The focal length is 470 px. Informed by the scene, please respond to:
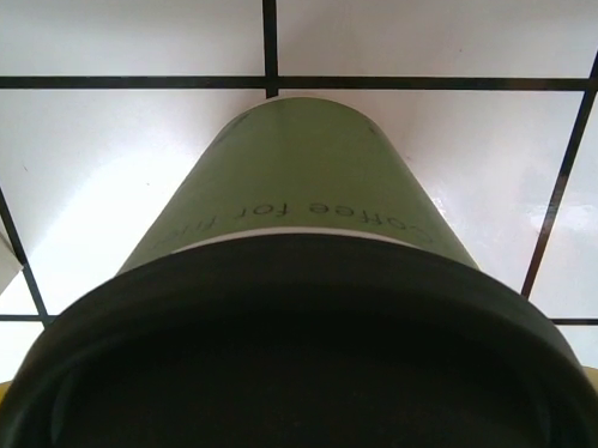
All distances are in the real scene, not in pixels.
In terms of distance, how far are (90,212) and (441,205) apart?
127 millimetres

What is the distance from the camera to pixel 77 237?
0.18m

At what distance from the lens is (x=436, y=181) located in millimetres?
163

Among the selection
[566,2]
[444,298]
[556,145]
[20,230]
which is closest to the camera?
[444,298]

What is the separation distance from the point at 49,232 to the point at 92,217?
1.9cm

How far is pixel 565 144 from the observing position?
0.16 meters

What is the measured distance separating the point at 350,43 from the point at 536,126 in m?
0.07

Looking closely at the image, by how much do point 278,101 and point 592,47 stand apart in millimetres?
95

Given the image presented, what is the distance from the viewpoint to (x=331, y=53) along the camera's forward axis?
141mm

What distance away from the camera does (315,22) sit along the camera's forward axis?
13.6cm

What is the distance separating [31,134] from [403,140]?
123 millimetres

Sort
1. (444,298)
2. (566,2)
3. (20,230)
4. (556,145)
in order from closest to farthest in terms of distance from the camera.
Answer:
(444,298), (566,2), (556,145), (20,230)

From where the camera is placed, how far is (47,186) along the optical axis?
6.54 inches

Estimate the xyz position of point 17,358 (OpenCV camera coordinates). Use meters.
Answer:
(-0.128, 0.061, 0.214)

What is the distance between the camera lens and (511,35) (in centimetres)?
13.7

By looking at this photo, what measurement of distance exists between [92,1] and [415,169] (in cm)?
11.2

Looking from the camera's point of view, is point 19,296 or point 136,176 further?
point 19,296

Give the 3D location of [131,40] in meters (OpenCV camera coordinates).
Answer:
(-0.050, -0.055, 0.139)

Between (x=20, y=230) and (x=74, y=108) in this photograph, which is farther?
(x=20, y=230)

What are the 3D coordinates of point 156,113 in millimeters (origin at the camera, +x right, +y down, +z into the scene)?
(-46, -36, 151)

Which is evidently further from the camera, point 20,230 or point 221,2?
point 20,230

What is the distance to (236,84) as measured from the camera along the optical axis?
0.15 meters

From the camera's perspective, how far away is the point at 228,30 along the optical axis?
13.8 cm
